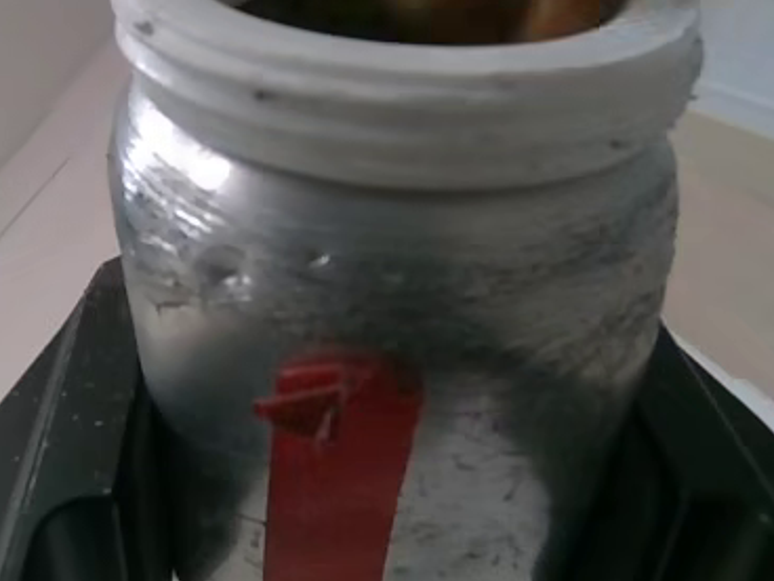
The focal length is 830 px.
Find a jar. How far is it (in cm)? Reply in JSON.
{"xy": [400, 251], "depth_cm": 5.3}
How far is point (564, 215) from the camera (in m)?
0.05
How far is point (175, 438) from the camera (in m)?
0.07
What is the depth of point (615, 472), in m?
0.07
